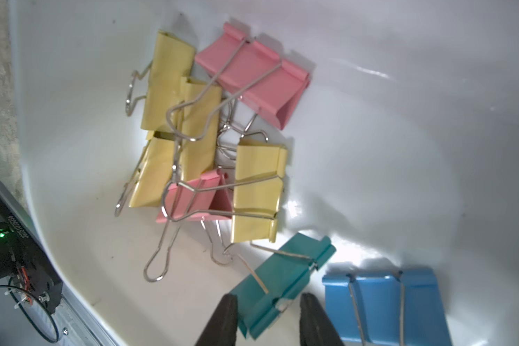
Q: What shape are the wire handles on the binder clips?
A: They are thin, bent loops that narrow and curl at the ends.
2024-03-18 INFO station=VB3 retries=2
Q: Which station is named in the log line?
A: VB3
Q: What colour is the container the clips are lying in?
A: White.
Q: lateral offset of the blue clip at pixel <385, 305> from the gripper fingers?
A: Right: 5.3 cm
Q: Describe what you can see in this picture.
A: Several binder clips in yellow, pink, teal and blue lie in a smooth white container, with many of them bunched together and overlapping. Dark gripper fingers reach in from the bottom edge near the teal clip. At the lower left, outside the container, there is a dark device with a small green light and a cable.
